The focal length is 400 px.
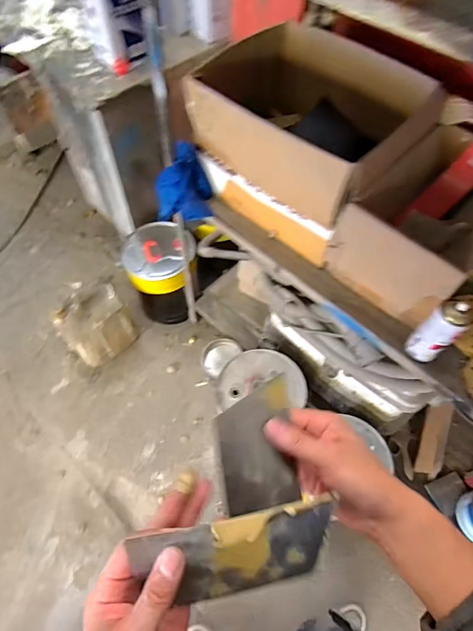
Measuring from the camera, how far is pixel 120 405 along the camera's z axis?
60.50 inches

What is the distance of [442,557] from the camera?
302 millimetres

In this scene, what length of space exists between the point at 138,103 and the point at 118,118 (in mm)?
77

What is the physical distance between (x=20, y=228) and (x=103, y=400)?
3.485 feet

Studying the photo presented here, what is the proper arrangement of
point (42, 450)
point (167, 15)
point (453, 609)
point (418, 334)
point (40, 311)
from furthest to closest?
1. point (40, 311)
2. point (42, 450)
3. point (167, 15)
4. point (418, 334)
5. point (453, 609)

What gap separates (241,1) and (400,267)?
912 mm

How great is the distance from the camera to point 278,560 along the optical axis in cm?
28.3

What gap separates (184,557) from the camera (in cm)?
26.5

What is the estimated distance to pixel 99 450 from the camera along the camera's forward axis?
1464 millimetres

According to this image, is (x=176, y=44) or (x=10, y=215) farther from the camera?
(x=10, y=215)

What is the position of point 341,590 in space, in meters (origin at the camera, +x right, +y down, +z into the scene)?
(0.311, 0.813, 1.180)

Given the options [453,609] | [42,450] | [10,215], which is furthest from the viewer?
[10,215]

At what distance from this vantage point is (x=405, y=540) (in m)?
0.31

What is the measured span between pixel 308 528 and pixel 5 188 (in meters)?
2.33

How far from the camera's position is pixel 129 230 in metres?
1.53

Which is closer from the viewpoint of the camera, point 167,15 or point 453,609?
point 453,609

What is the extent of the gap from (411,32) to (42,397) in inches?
62.38

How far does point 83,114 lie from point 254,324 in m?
0.86

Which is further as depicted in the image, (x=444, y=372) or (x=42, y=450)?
(x=42, y=450)

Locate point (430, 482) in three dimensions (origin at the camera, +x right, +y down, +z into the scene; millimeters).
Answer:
(594, 514, 1223)

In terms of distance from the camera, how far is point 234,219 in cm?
103.8

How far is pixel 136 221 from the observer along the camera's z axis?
4.886 ft

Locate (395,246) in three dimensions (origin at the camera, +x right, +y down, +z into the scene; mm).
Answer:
(296, -129, 740)
